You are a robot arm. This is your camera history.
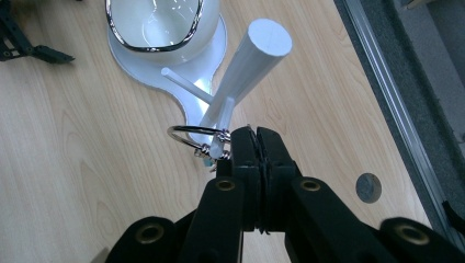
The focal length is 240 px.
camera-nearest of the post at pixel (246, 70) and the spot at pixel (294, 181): the spot at pixel (294, 181)
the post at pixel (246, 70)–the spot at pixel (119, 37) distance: 22.4 cm
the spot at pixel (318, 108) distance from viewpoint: 38.9 cm
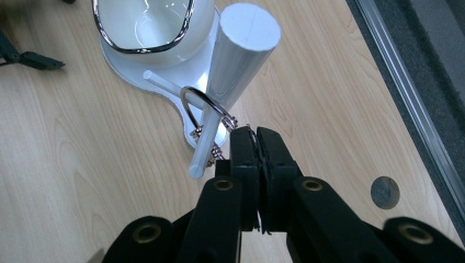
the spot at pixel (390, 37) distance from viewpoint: 108.6 cm
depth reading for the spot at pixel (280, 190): 7.8 cm
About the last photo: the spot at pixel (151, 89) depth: 30.9 cm
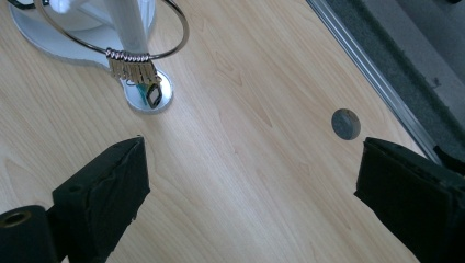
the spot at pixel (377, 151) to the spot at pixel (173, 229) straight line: 25.2 cm
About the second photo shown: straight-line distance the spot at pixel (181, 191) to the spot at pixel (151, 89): 13.8 cm
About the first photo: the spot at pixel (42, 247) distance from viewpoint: 28.5 cm
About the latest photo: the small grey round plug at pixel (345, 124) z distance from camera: 36.2 cm
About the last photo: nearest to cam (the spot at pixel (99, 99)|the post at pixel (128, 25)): the post at pixel (128, 25)
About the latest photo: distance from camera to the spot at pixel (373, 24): 120.1 cm
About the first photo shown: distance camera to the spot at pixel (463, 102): 122.2 cm
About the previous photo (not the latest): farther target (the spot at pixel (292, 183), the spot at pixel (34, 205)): the spot at pixel (34, 205)
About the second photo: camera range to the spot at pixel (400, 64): 108.1 cm
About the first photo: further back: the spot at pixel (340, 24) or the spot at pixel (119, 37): the spot at pixel (340, 24)
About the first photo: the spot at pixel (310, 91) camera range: 39.0 cm
